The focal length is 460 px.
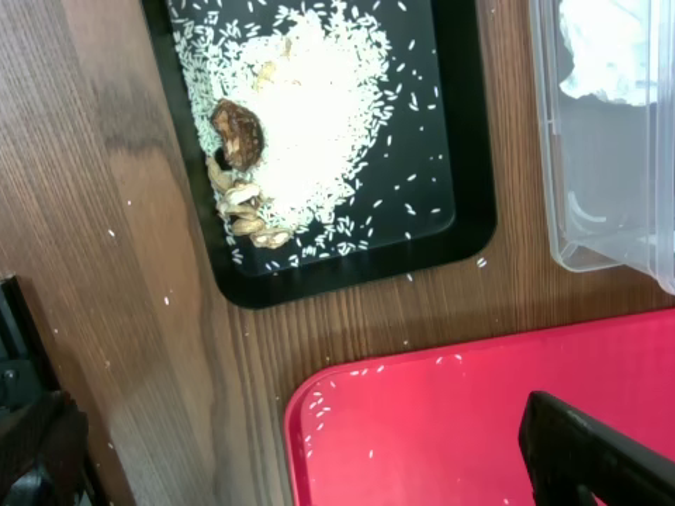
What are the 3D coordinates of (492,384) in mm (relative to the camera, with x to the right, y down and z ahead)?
(130, 111, 393)

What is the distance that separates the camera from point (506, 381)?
0.395 metres

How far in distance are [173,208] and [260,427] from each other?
0.616 feet

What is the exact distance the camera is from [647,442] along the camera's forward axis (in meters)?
0.442

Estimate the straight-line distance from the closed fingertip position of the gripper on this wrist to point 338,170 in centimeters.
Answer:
24.5

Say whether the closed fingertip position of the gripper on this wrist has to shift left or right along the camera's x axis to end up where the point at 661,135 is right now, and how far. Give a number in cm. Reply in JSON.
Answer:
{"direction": "right", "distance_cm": 17.6}

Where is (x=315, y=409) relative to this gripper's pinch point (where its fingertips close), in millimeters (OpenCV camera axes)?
(-10, 92, 271)

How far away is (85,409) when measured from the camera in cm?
33.3

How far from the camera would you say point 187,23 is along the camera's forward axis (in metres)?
0.283

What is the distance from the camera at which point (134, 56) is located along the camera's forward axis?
0.285m

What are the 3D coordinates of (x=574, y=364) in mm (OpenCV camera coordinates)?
(202, 96, 405)

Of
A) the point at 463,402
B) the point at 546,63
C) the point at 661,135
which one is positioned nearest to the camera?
the point at 661,135

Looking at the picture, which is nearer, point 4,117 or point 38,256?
point 4,117

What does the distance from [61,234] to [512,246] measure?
33.5cm

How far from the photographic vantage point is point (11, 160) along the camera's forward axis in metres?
0.285

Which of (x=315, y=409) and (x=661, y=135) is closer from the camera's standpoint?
(x=661, y=135)

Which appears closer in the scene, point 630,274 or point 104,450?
point 104,450

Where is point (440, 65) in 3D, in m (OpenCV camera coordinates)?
(0.071, -0.130, 0.321)

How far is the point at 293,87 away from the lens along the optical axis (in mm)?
303

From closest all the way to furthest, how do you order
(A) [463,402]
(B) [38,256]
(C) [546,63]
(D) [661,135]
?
(D) [661,135], (B) [38,256], (C) [546,63], (A) [463,402]

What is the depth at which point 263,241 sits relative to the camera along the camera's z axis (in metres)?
0.320

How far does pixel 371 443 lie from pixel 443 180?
0.222 meters

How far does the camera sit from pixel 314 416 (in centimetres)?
36.6

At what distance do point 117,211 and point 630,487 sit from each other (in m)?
0.314

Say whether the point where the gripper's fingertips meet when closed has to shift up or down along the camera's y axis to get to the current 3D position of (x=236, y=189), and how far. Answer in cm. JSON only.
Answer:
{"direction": "up", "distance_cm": 7.7}

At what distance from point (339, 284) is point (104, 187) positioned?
6.92 inches

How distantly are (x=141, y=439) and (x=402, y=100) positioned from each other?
1.061 feet
